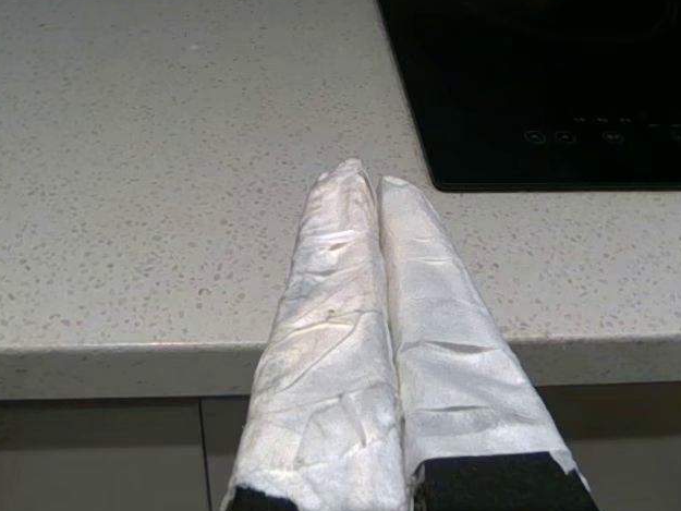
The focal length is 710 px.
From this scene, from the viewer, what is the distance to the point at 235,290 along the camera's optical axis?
31.2 centimetres

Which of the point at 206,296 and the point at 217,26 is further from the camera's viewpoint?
the point at 217,26

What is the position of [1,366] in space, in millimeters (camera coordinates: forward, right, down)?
(283, -138, 45)

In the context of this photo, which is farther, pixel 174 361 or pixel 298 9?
pixel 298 9

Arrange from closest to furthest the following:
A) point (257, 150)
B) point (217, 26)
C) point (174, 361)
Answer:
point (174, 361)
point (257, 150)
point (217, 26)

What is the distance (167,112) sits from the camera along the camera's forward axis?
1.322 ft

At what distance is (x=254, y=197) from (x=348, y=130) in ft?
0.271

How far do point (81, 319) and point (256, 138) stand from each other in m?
0.150

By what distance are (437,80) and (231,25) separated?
0.148 meters

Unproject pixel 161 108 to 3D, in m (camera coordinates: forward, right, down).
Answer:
(0.406, -0.104, -0.086)

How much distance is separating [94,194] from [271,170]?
92mm

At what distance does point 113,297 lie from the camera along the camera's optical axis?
11.87 inches

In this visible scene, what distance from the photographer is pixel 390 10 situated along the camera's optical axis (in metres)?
0.518

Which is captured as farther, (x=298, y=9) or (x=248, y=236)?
(x=298, y=9)

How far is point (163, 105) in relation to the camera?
40.8 cm

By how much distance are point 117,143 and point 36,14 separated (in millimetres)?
163

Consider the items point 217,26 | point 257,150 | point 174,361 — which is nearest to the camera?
point 174,361

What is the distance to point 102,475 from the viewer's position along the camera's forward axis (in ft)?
1.184

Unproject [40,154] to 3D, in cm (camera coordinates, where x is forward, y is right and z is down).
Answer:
(36.4, -15.8, -5.4)

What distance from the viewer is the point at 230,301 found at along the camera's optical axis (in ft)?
1.008

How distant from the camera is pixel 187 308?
0.302 m

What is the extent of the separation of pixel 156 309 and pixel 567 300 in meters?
0.186

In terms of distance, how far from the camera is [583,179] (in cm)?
39.3
